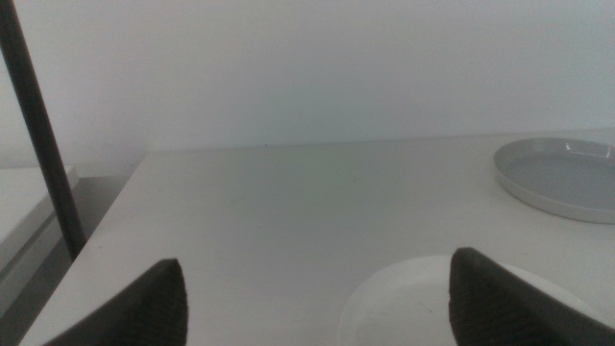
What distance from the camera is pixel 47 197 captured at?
543 mm

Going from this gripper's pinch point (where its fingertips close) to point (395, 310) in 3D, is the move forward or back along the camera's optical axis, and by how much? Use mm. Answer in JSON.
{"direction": "forward", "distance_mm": 215}

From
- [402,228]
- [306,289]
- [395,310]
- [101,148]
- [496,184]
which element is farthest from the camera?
[101,148]

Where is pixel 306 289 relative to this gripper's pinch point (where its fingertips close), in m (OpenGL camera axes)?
(-0.009, -0.068, -0.248)

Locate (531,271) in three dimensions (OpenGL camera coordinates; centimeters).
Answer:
(18.9, -8.3, -37.7)

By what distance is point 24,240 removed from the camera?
487 mm

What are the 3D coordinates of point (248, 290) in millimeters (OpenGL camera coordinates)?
(-54, -98, -370)

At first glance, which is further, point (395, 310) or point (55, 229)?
point (55, 229)

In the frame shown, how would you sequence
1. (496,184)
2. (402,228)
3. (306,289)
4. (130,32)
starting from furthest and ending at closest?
(130,32), (496,184), (402,228), (306,289)

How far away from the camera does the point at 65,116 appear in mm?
635

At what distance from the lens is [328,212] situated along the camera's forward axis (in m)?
0.48

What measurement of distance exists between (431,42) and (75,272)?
0.51 m

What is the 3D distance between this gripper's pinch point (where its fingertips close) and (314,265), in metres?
0.28

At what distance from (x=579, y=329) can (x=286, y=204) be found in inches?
17.10

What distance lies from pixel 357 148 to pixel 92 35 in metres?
0.40

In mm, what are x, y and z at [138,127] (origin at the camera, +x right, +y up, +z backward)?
(-257, 71, -646)

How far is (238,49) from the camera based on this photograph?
59.8 cm

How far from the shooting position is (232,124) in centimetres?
64.9

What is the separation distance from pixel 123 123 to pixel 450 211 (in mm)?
474

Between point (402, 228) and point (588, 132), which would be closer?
point (402, 228)

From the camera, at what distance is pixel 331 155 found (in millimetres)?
632

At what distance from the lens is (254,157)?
0.64 metres

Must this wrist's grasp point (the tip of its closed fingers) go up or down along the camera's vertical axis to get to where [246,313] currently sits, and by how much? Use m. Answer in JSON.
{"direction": "down", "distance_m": 0.081}

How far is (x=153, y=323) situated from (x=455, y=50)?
0.60m

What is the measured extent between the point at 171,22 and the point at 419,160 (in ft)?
1.25

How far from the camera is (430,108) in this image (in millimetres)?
647

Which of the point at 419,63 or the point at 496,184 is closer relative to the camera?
the point at 496,184
